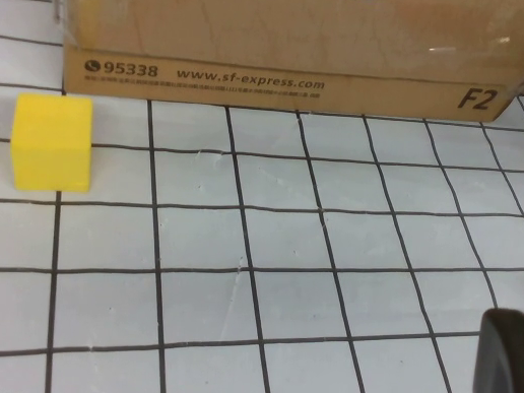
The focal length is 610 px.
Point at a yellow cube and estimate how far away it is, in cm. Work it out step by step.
Pixel: (52, 124)
Opposite edges: (49, 189), (53, 96)
Size in the image = √((53 - 49)² + (189 - 96)²) = 93 px
Actual size ≈ 4.8 cm
Distance = focal length · actual size / size in the image = 610 · 4.8 / 93 = 31.5 cm
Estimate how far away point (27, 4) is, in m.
0.40
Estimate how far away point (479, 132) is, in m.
0.46
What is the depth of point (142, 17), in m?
0.33
